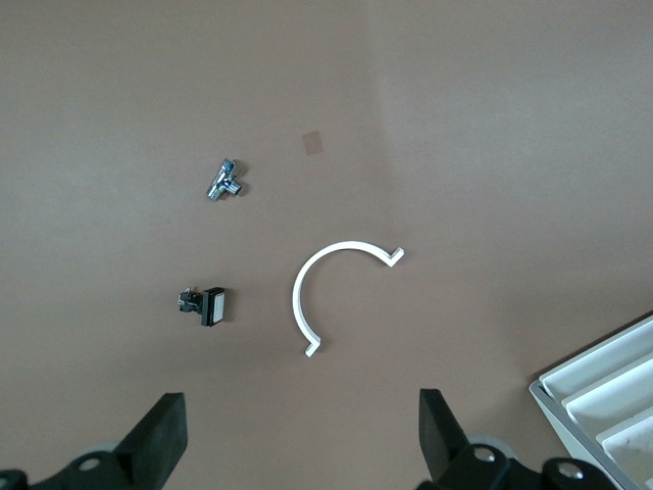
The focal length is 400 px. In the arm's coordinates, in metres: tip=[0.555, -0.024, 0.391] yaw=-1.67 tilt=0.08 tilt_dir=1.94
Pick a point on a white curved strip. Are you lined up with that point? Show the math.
White curved strip: pixel (345, 245)
Going straight down, the gripper lands at: (342, 258)
Offset right in the image ≈ 0.004 m
Offset up in the image ≈ 0.019 m
Image right, in the arm's axes = (cos(yaw), sin(yaw)) = (cos(-1.67), sin(-1.67)) = (-0.099, -0.995)
Image up, in the arm's axes = (-sin(yaw), cos(yaw)) = (0.995, -0.099)
Move = offset right × image right + offset up × image up = 0.004 × (-0.099, -0.995) + 0.019 × (0.995, -0.099) = (0.019, -0.006) m
New position = tip + move = (0.555, -0.024) + (0.019, -0.006) = (0.574, -0.030) m
Length of the move = √(0.019² + (-0.006)²) = 0.01992 m
Lined up (within 0.02 m)? 0.01992 < 0.02, so yes
